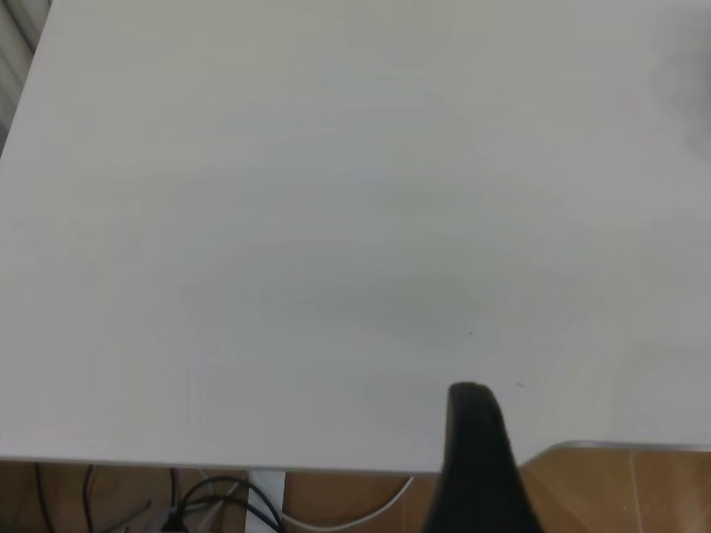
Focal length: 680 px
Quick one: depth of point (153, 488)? Depth: 130.6 cm.
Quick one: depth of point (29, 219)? Depth: 55.7 cm.
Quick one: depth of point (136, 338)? Depth: 50.9 cm.
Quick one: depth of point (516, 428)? Depth: 47.1 cm.
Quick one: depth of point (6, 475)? Depth: 132.7 cm.
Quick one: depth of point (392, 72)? Depth: 61.1 cm.
